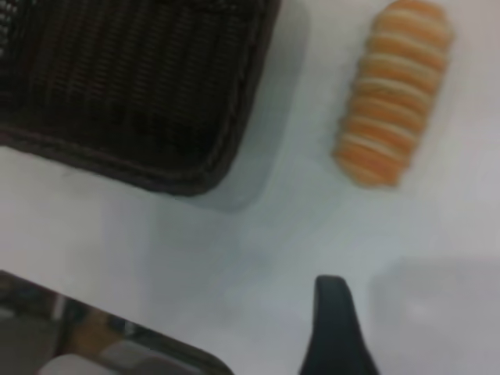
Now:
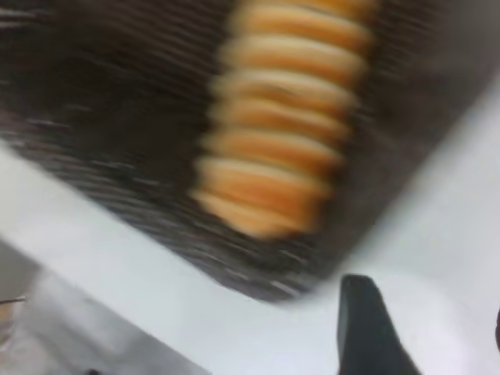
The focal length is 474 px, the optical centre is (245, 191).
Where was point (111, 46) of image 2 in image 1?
[72, 103]
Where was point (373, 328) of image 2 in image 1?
on the gripper
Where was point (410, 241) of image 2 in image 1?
[300, 187]
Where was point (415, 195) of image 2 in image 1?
[295, 154]
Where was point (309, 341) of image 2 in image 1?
[246, 287]
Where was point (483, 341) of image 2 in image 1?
[371, 249]
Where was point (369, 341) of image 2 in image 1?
on the gripper
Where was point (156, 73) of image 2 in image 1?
[104, 113]
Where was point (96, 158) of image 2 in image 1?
[59, 141]
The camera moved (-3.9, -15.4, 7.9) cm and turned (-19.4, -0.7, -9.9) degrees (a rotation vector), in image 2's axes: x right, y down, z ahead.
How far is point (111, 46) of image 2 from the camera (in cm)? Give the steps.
Match in image 1: (72, 103)
Lens distortion: small
With the camera's turn undone = (72, 103) rotated by (19.4, 0.7, 9.9) degrees = (89, -114)
Shift in y = -114 - 46 = -160 px
Pixels from centre = -114 - 191 = -305 px
Depth = (focal length * move down - pixels from centre * move ahead) / shift = (474 * (-15.4) - (-305) * 7.9) / (-160) = (-7299.6 - (-2409.5)) / (-160) = -4890.1 / (-160) = 30.6 cm
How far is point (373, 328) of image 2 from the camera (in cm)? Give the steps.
Match in image 1: it moves with the camera, so can't triangulate
Depth by eye: about 9.7 cm
